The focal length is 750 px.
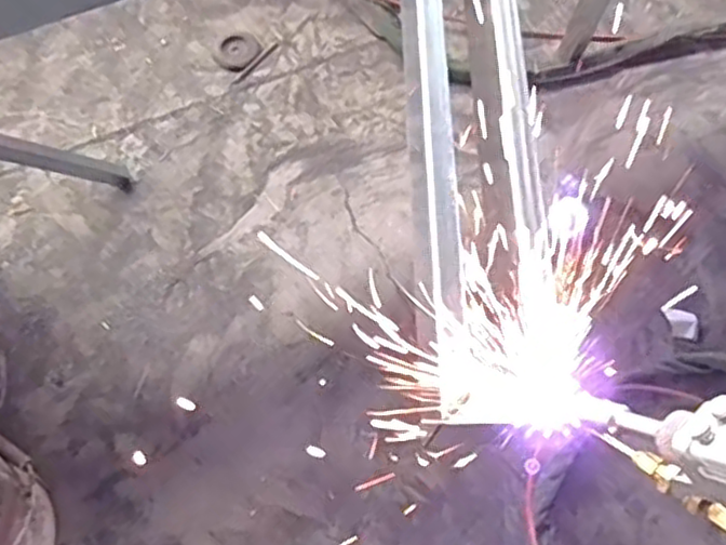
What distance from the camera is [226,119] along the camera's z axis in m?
1.473

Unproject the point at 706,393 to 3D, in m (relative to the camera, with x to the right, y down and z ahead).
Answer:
(0.601, 0.211, 1.321)

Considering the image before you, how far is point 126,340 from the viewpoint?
131.4 cm

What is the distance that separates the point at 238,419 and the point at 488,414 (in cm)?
89.4

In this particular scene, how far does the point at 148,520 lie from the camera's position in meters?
1.210

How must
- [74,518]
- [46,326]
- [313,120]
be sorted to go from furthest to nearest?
[313,120] > [46,326] > [74,518]

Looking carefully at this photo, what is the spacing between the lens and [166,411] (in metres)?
1.270

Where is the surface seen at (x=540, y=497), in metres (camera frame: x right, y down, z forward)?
(0.288, 0.365, 1.224)

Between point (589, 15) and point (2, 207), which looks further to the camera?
point (589, 15)

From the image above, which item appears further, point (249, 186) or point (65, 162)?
point (249, 186)

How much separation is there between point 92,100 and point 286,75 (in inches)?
14.95

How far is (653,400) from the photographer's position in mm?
1290

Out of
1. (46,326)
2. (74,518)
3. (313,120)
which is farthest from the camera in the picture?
(313,120)

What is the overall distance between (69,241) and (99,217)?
0.222 ft

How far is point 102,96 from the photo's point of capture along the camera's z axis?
4.791 ft

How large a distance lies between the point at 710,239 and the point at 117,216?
3.693ft

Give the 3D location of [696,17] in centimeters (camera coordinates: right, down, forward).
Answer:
(73.6, -56.2, 166.6)

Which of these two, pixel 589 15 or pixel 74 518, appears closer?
pixel 74 518

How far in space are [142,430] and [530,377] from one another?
3.102 ft

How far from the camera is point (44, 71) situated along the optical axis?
1.471 m

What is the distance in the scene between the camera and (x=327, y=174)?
4.723ft

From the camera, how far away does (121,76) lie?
1.484m

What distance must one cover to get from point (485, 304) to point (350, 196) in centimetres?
96.3
